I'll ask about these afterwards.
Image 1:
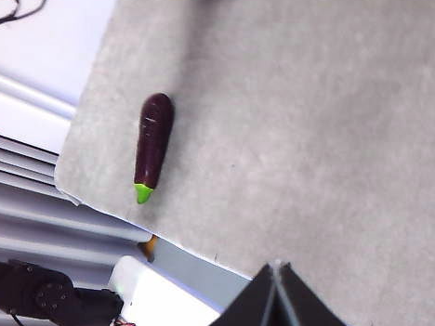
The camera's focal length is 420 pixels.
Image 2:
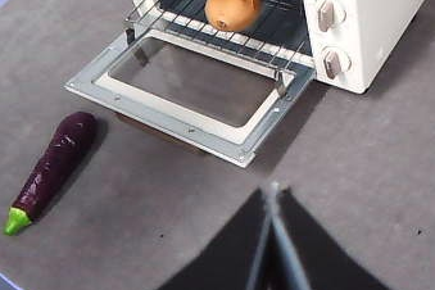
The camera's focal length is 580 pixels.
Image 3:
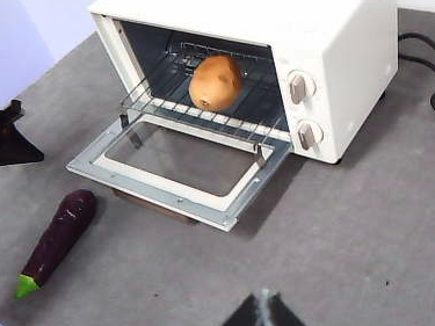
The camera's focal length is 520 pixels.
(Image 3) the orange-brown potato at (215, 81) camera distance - 66.7 cm.
